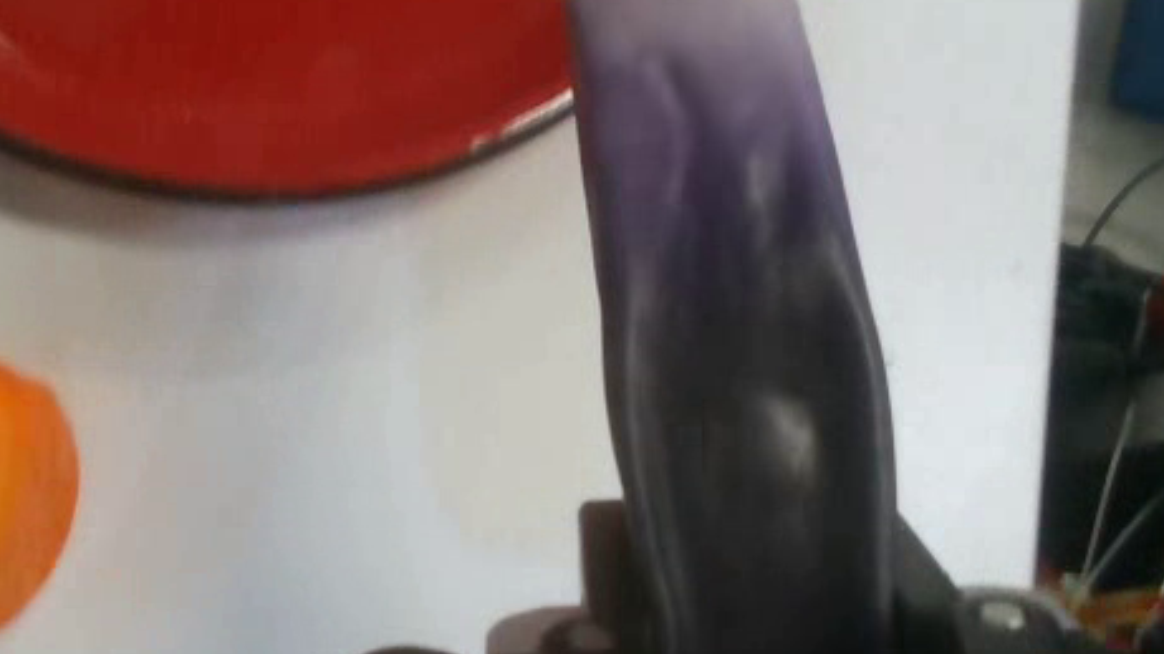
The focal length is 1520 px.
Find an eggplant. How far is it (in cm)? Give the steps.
Position in the image: (748, 407)
Edge pixels: (601, 303), (862, 275)
Apparent size = √((862 - 601)² + (303 - 275)²) = 262 px
True size ≈ 2.5 cm
Depth = focal length × true size / apparent size = 1520 × 2.5 / 262 = 14.5 cm
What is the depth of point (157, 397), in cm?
34.2
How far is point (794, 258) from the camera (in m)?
0.15
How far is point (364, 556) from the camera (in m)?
0.34
